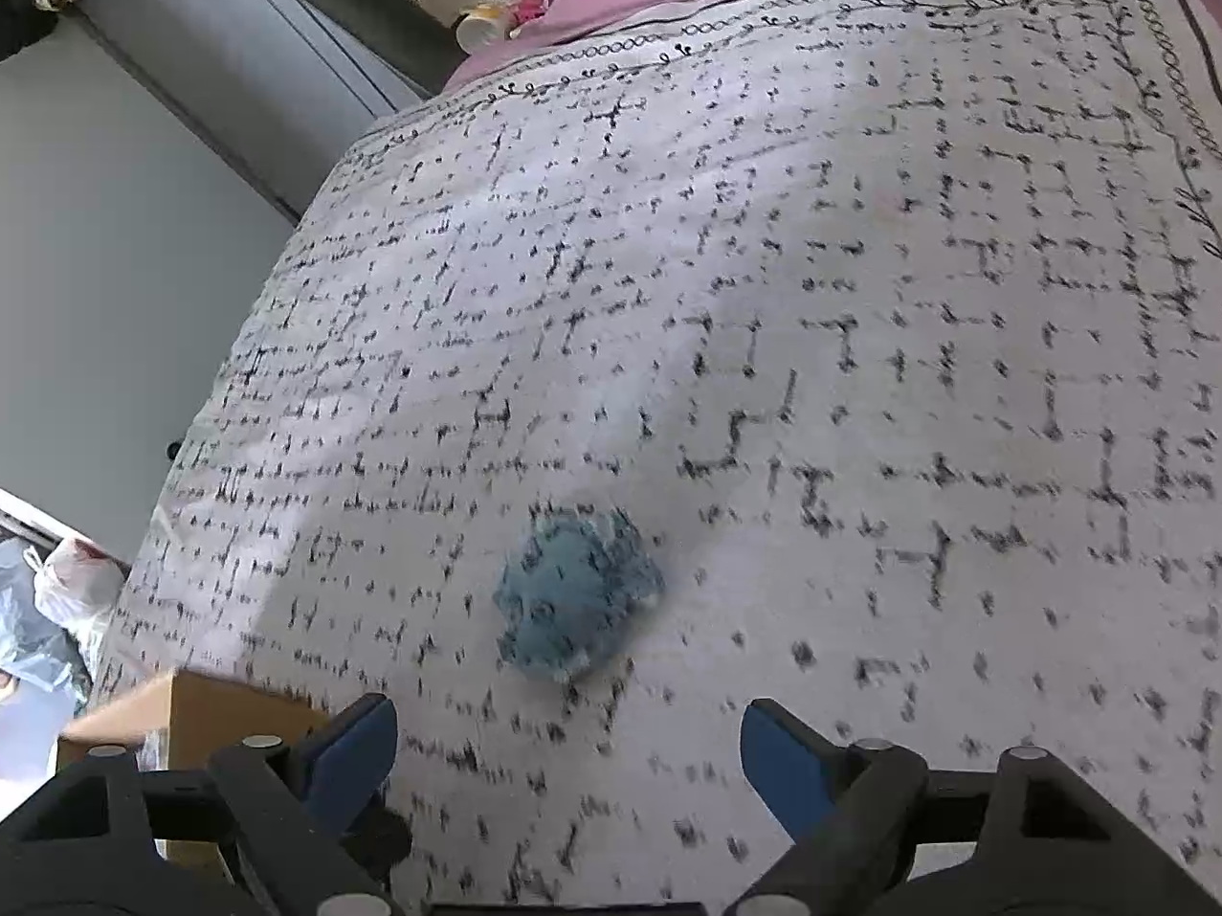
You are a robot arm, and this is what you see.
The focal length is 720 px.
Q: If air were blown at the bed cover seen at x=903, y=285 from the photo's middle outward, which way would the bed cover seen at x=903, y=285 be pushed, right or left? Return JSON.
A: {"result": "right"}
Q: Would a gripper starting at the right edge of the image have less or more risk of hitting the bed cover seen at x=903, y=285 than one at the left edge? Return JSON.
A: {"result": "more"}
